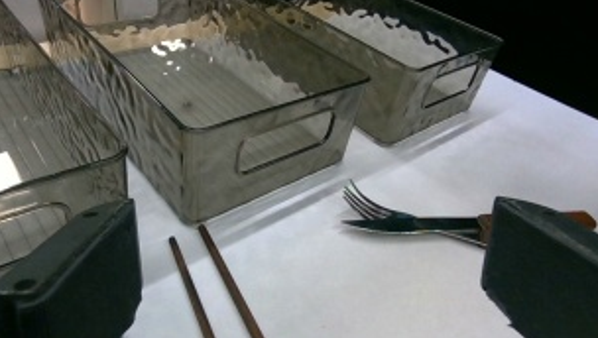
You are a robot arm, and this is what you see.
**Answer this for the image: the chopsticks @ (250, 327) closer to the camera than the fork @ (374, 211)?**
yes

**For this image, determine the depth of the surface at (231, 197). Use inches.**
11.1 in from the camera.

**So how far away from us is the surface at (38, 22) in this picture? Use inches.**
That's 18.2 in.

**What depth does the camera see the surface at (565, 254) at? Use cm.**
I'd say 7.5 cm.

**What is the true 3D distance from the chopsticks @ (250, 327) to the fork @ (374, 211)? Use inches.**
Estimated: 5.2 in.

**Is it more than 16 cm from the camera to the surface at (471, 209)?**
yes

